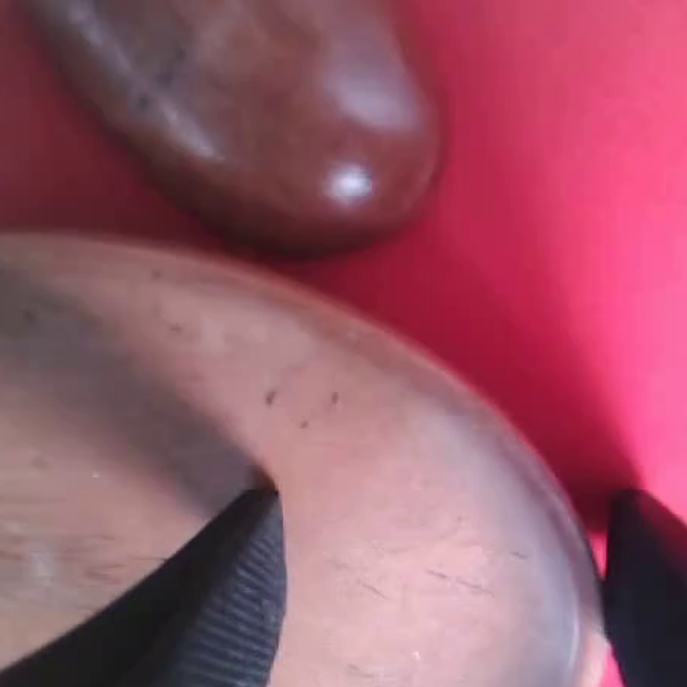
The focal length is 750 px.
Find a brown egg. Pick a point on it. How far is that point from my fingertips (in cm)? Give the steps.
Where the fingertips would meet: pixel (452, 548), depth ~ 12.0 cm
Brown egg: pixel (283, 118), depth ~ 8.3 cm
Forward = object depth - fingertip depth = 8.3 - 12.0 = -3.7 cm
Right of the fingertips ~ -1.9 cm
Down from the fingertips ~ -5.8 cm
Straight-line distance = sqrt(forward**2 + right**2 + down**2) = sqrt((-3.7)**2 + (-1.9)**2 + (-5.8)**2) = 7.1 cm
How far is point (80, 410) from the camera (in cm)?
10.7
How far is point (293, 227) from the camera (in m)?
0.091
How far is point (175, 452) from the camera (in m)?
0.111
